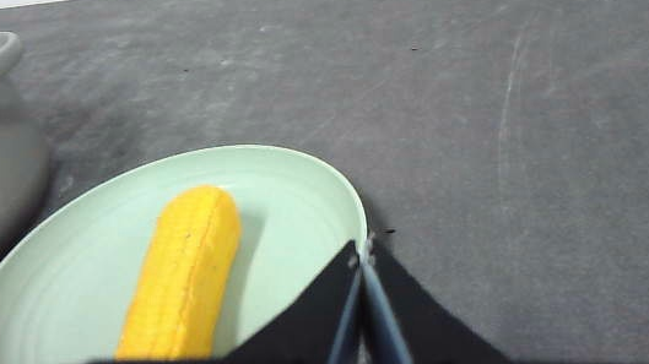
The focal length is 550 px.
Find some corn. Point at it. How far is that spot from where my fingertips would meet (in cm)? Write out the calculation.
Where the fingertips would meet: at (362, 253), depth ≈ 13.4 cm
Corn: at (177, 302), depth ≈ 24.0 cm
Ahead = object depth - fingertip depth = 24.0 - 13.4 = 10.6 cm
Right of the fingertips ≈ -8.0 cm
Down from the fingertips ≈ 4.2 cm
Distance = √(ahead² + right² + down²) = √(10.6² + (-8.0)² + 4.2²) = 13.9 cm
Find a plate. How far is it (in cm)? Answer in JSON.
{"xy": [49, 310], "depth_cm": 29.2}
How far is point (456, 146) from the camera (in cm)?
37.1
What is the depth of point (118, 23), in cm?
69.4
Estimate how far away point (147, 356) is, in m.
0.220
